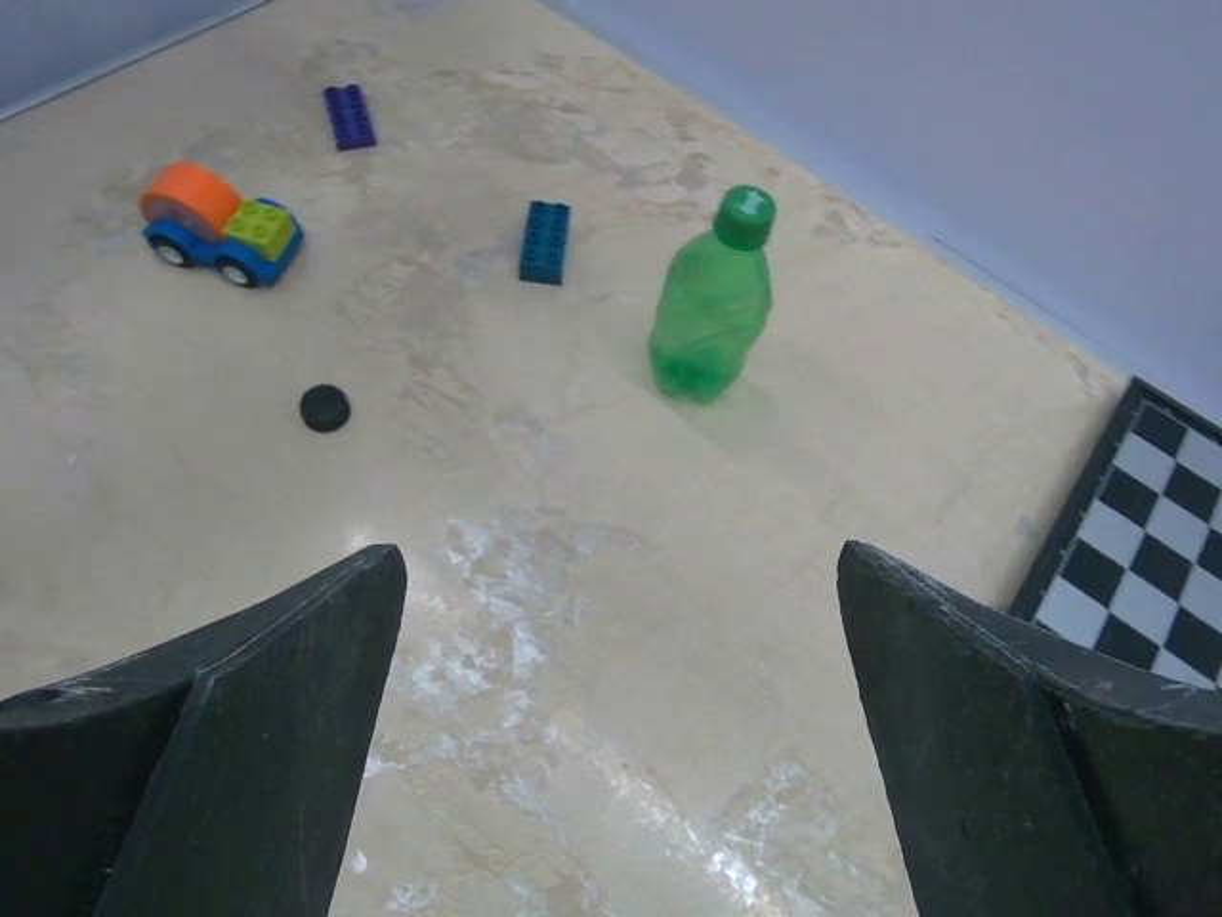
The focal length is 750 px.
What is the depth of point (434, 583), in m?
0.438
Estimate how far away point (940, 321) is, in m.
0.581
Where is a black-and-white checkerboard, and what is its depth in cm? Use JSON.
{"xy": [1127, 574], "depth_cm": 47.3}
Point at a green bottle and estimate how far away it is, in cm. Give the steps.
Position in the image: (715, 304)
Edge pixels: (666, 277), (770, 309)
Apparent span = sqrt((770 - 666)^2 + (309 - 277)^2) = 109 px
True span: about 6.4 cm
Depth = focal length * true span / apparent span = 750 * 6.4 / 109 = 44.0 cm
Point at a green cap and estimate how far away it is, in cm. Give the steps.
Position in the image: (745, 220)
Edge pixels: (733, 247), (757, 187)
Apparent span = sqrt((757 - 733)^2 + (247 - 187)^2) = 65 px
True span: about 3.3 cm
Depth = focal length * true span / apparent span = 750 * 3.3 / 65 = 38.1 cm
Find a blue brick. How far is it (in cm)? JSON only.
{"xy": [545, 239], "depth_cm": 54.6}
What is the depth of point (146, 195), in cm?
48.7
